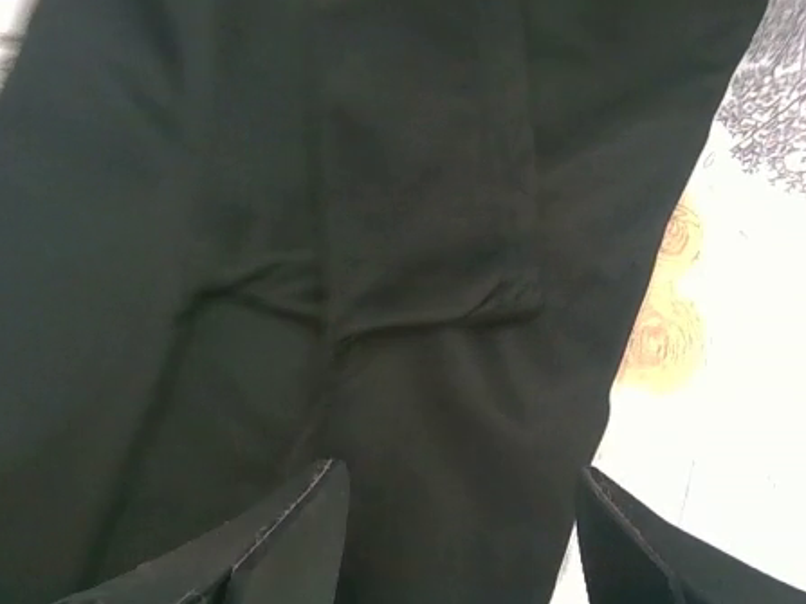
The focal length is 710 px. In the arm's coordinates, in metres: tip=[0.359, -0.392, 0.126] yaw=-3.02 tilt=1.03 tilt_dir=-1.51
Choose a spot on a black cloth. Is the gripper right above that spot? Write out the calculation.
Black cloth: pixel (285, 211)
Going straight down, the gripper lands at: (432, 486)
Gap right in the image: about -0.054 m
Gap up in the image: about 0.097 m
Image right, in the arm's axes = (cos(yaw), sin(yaw)) = (cos(-3.02), sin(-3.02)) = (-0.993, -0.121)
Image up, in the arm's axes = (-sin(yaw), cos(yaw)) = (0.121, -0.993)
Move = gap right * image right + gap up * image up = -0.054 * (-0.993, -0.121) + 0.097 * (0.121, -0.993) = (0.065, -0.090) m
New position = tip + move = (0.359, -0.392) + (0.065, -0.090) = (0.424, -0.482) m
Length of the move = sqrt(0.065^2 + (-0.090)^2) = 0.111 m
Lined up (within 0.02 m)? 0.111 >= 0.02, so no
